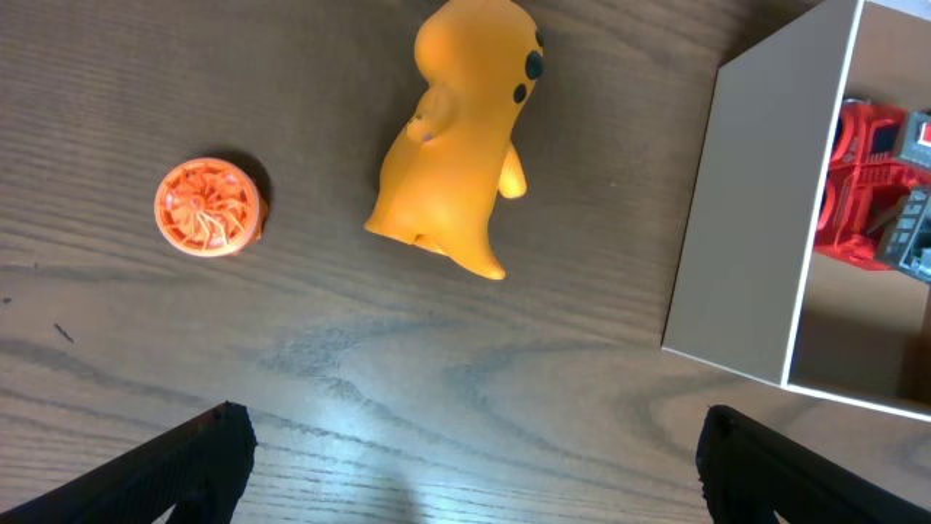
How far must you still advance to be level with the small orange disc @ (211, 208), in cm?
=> 16.0
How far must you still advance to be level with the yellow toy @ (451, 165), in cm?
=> 14.5
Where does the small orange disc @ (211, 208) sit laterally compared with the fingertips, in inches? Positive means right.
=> -5.3
